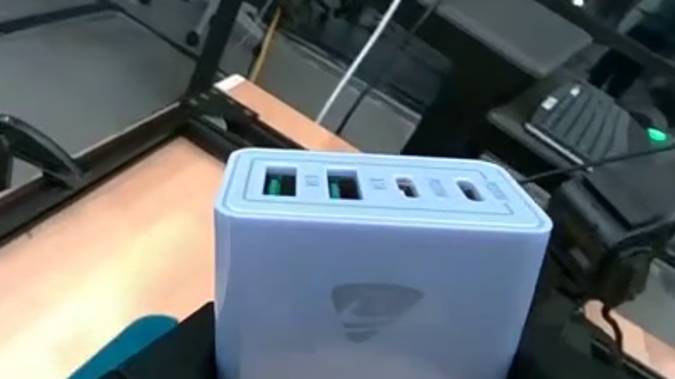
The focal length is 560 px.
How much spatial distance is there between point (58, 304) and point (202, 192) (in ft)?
0.563

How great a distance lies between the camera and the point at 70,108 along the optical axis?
6.146ft

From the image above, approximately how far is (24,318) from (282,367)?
28.0 cm

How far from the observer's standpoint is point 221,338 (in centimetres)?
8.0

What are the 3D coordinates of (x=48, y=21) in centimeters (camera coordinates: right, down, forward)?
(-119.3, -69.5, 223.6)

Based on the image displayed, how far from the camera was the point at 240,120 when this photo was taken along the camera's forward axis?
545 mm

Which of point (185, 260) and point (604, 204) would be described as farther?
point (604, 204)

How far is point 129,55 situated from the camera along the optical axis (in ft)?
7.604

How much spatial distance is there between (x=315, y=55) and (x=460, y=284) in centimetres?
317.8

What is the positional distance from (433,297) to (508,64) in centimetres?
75.6

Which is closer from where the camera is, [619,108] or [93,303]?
[93,303]

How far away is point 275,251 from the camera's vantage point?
7.5cm

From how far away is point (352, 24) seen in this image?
3112 mm

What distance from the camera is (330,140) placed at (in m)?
0.640

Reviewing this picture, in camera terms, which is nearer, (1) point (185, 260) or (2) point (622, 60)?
(1) point (185, 260)

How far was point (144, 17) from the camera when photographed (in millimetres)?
2621

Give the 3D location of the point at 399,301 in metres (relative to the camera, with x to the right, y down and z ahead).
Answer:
(0.009, 0.016, 0.079)

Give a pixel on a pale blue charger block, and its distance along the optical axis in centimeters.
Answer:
[375, 309], 7.9 centimeters
